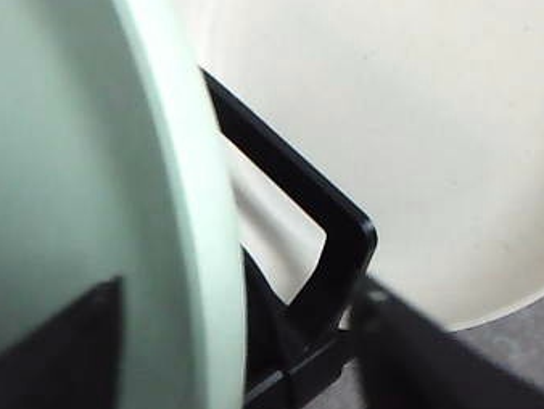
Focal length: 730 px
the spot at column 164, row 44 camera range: 10.4 centimeters
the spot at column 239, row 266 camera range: 10.9 centimeters
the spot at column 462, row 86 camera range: 24.6 centimeters
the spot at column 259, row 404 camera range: 25.8 centimeters
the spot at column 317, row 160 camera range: 27.5 centimeters
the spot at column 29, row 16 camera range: 16.7 centimeters
